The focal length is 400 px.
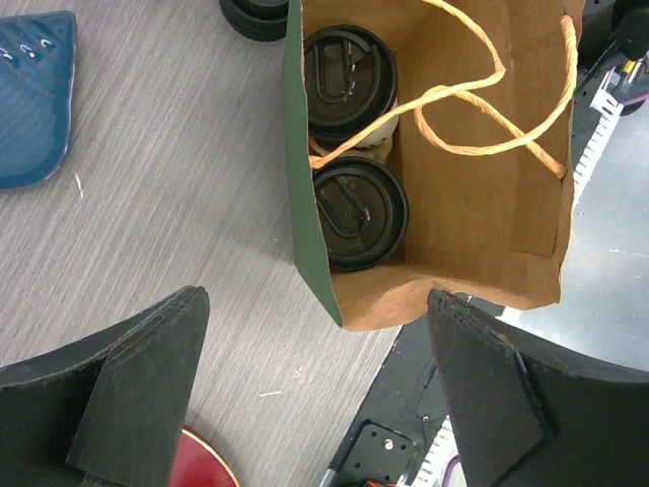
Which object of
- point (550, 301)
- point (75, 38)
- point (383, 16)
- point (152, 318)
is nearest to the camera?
point (152, 318)

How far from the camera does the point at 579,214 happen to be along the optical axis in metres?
0.490

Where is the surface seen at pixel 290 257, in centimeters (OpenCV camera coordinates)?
(-3.8, 1.3, 43.4)

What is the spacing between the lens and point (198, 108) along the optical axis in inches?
16.09

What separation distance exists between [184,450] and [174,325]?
369 mm

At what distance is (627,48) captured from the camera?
0.392 m

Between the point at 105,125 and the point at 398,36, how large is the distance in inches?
11.59

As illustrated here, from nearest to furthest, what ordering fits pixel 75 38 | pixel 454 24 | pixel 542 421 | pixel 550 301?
pixel 542 421 → pixel 550 301 → pixel 454 24 → pixel 75 38

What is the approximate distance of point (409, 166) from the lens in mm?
386

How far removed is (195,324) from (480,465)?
94 mm

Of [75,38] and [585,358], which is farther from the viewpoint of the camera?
[75,38]

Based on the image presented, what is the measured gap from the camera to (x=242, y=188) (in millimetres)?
421

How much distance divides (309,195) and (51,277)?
0.347 metres

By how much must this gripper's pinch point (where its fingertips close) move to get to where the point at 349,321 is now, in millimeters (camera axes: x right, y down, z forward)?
(14, 16, 29)

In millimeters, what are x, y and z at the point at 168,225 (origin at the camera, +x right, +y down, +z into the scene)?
(-162, -21, 410)

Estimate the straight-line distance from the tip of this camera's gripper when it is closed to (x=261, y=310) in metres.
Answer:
0.294

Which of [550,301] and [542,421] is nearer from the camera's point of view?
[542,421]

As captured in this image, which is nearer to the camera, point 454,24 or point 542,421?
point 542,421

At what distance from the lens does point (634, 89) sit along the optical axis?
1.616 ft

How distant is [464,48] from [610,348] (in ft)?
1.471

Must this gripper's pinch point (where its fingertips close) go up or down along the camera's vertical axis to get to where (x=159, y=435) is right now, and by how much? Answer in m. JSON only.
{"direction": "down", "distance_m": 0.032}

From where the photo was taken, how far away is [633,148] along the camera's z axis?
0.499 m

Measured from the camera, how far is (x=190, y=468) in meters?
0.418

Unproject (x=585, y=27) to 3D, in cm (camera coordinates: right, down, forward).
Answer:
(29.1, -24.4, 44.1)

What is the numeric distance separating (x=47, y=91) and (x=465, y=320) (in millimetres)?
431

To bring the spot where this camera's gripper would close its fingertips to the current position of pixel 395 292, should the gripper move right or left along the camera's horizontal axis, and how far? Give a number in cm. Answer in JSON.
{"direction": "right", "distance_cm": 3.9}

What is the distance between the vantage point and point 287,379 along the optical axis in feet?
1.444
